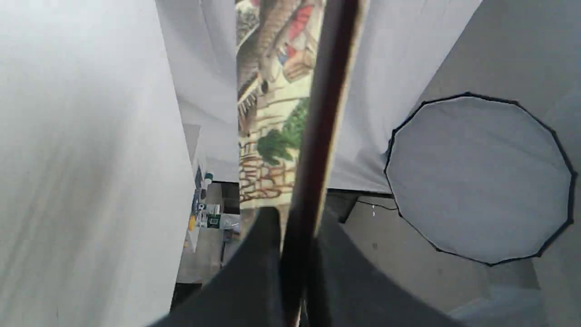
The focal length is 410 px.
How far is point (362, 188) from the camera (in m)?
2.350
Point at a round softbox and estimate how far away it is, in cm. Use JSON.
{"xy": [481, 175], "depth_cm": 194.3}
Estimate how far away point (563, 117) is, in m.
2.092
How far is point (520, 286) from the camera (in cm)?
313.6
